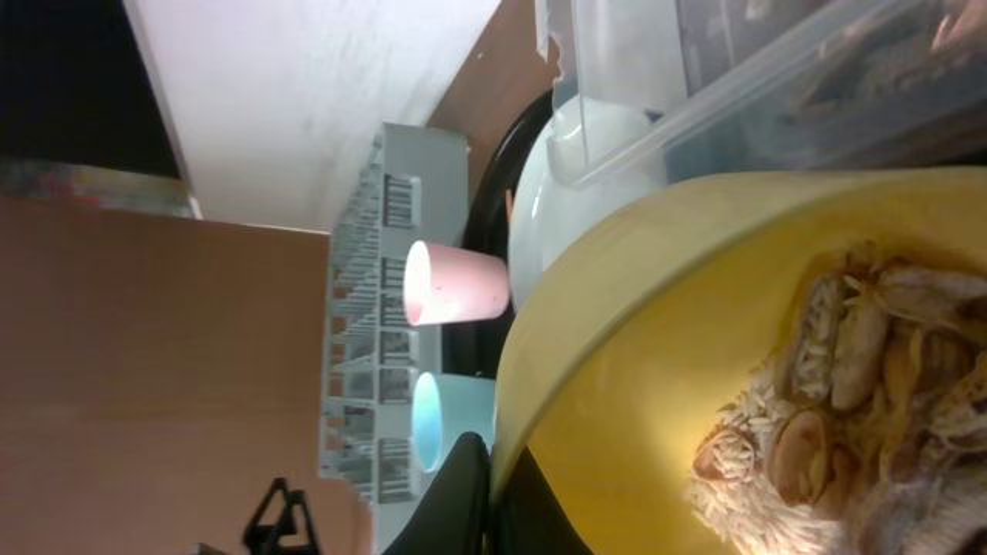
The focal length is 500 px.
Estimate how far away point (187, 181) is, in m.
0.967
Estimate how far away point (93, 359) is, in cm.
99.9
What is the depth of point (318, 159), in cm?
88.0
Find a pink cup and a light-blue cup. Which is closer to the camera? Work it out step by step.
Pink cup: pixel (457, 284), depth ≈ 43.0 cm
Light-blue cup: pixel (454, 398), depth ≈ 37.9 cm
Depths: 37.9 < 43.0
Closer: light-blue cup
